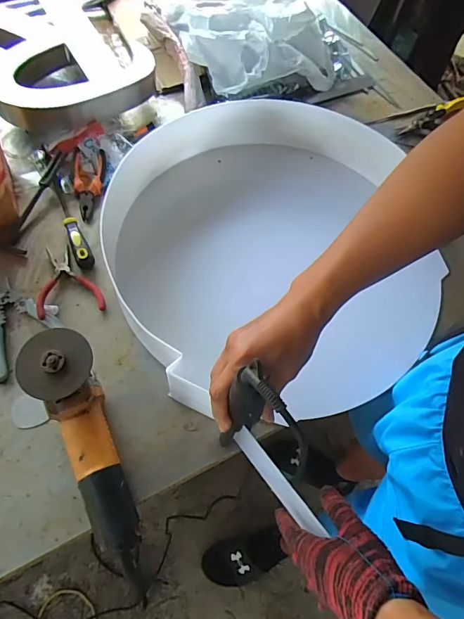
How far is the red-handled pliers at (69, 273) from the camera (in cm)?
67.1
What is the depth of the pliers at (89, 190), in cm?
76.7
